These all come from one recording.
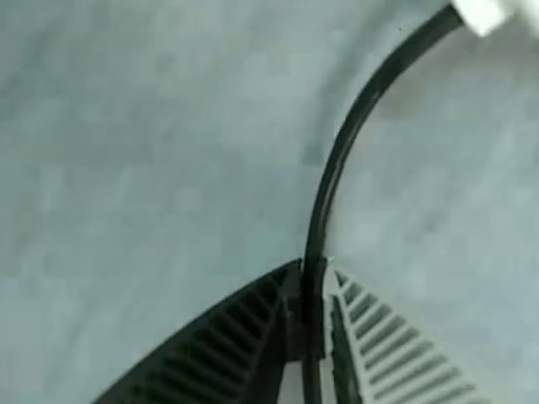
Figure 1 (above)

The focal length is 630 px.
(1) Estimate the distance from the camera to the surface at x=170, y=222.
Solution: Roughly 13.4cm.
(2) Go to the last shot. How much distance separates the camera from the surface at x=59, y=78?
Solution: Roughly 13.4cm.
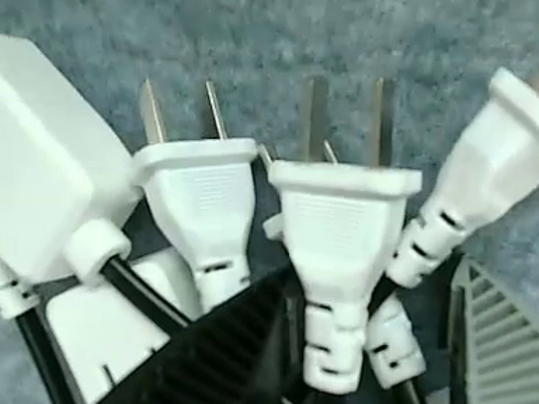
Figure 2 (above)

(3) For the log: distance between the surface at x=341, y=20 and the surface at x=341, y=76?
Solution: Roughly 1.2cm.
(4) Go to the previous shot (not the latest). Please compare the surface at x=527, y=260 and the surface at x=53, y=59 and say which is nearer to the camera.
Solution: The surface at x=527, y=260.
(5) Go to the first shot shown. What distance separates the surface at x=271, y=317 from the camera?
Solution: Roughly 11.3cm.
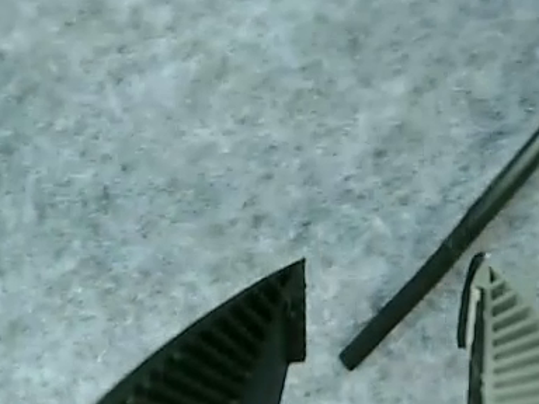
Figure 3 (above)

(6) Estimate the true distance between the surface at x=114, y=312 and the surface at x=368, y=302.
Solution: Roughly 6.3cm.
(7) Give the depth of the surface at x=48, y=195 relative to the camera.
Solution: Roughly 15.3cm.
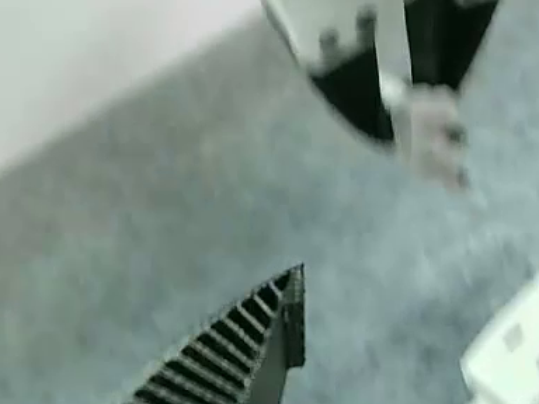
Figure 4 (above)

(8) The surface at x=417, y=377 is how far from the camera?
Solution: Roughly 21.1cm.
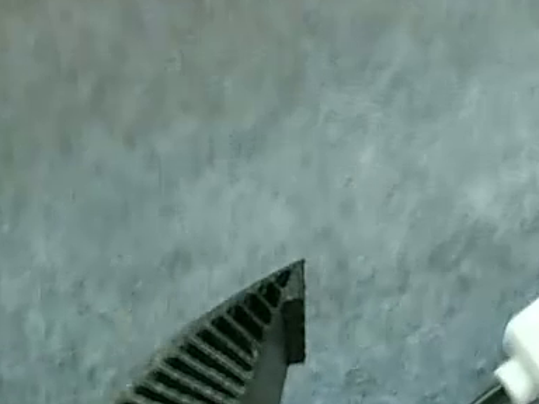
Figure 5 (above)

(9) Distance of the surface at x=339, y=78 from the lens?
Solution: Roughly 24.4cm.
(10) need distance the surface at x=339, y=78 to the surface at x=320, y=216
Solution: Roughly 6.0cm.
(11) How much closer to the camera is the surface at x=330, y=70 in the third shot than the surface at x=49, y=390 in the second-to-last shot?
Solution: 15.7cm.
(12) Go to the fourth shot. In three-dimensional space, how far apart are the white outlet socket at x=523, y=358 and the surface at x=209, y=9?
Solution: Roughly 34.4cm.
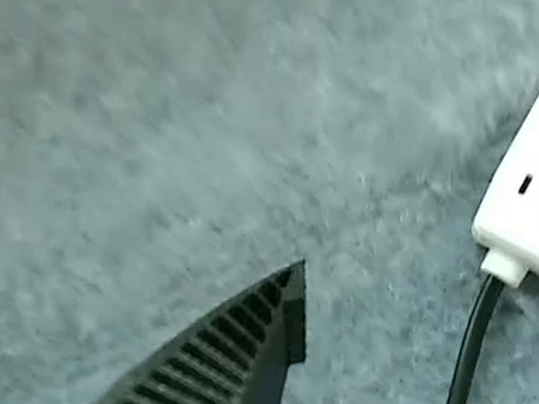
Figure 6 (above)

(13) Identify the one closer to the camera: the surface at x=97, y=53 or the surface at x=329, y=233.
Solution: The surface at x=329, y=233.
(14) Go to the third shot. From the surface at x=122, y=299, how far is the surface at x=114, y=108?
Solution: Roughly 4.8cm.
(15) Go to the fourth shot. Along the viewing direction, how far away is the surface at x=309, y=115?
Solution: Roughly 34.6cm.
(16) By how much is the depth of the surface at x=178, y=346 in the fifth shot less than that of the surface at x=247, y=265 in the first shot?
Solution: 3.1cm.
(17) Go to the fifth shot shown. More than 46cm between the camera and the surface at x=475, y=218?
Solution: No.
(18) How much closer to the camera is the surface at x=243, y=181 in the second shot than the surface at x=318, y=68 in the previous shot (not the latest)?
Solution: 11.3cm.
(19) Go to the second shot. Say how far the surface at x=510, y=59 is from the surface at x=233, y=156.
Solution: Roughly 6.0cm.
